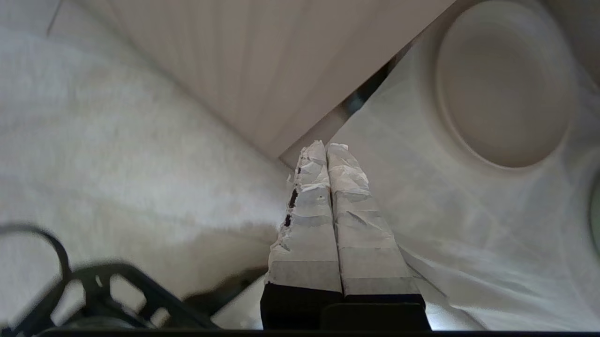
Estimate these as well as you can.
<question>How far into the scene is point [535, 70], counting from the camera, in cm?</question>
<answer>around 37.0 cm</answer>
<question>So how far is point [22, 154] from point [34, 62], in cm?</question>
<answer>around 20.8 cm</answer>
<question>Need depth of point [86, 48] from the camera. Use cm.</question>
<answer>around 71.1 cm</answer>
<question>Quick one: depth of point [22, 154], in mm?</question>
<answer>around 665 mm</answer>
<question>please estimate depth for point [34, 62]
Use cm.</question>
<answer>around 68.0 cm</answer>
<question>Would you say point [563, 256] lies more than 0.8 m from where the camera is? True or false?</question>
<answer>false</answer>
